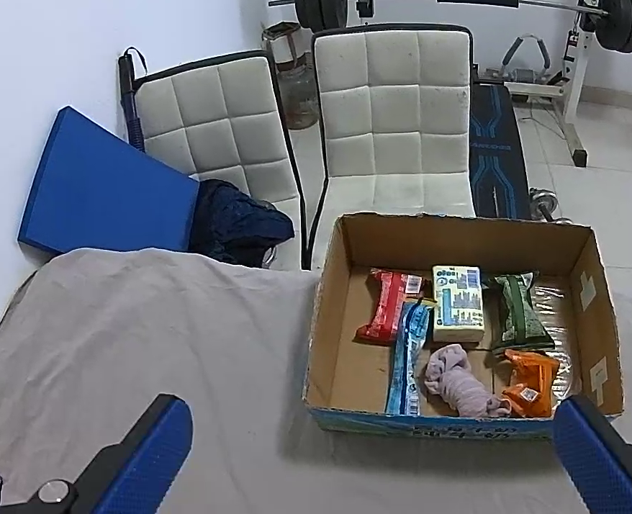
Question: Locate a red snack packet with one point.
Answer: [385, 305]

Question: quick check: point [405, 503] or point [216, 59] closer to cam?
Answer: point [405, 503]

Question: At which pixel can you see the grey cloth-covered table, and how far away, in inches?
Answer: [150, 354], 23 inches

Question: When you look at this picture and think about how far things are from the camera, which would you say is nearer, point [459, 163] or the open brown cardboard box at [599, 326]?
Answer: open brown cardboard box at [599, 326]

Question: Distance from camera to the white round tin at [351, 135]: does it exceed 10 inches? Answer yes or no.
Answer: Can't see any white round tin.

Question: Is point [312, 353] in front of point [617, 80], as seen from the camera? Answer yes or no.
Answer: Yes.

